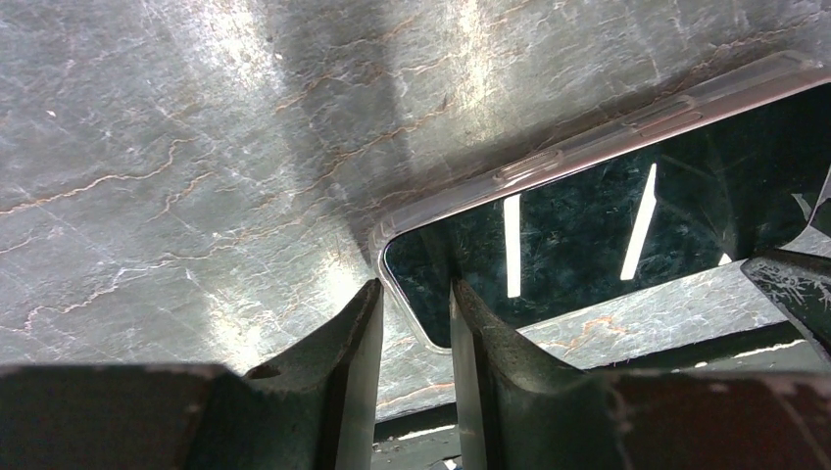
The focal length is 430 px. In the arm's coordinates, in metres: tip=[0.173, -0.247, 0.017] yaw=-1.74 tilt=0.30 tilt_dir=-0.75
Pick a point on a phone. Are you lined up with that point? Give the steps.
Phone: pixel (679, 190)
Where the gripper would land: (417, 288)
Error right in the image ≈ 0.083 m
Error up in the image ≈ 0.037 m
Image right, in the arm's axes = (cos(yaw), sin(yaw)) = (cos(-1.74), sin(-1.74)) = (-0.168, -0.986)
Image up, in the arm's axes = (-sin(yaw), cos(yaw)) = (0.986, -0.168)
Move = error right · image right + error up · image up = 0.083 · (-0.168, -0.986) + 0.037 · (0.986, -0.168) = (0.023, -0.088) m
New position = tip + move = (0.173, -0.247) + (0.023, -0.088) = (0.196, -0.335) m
Distance to move = √(0.023² + (-0.088)²) = 0.091 m
Lined up (within 0.02 m)? 0.091 ≥ 0.02, so no
